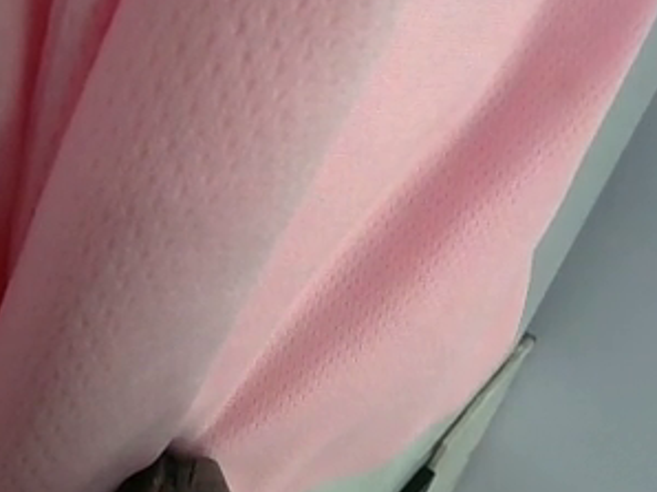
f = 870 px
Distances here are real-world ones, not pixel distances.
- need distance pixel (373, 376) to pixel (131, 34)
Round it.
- 0.11 m
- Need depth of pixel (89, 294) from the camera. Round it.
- 0.09 m
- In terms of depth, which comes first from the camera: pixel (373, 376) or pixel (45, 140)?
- pixel (45, 140)
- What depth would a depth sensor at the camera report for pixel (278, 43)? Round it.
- 0.09 m
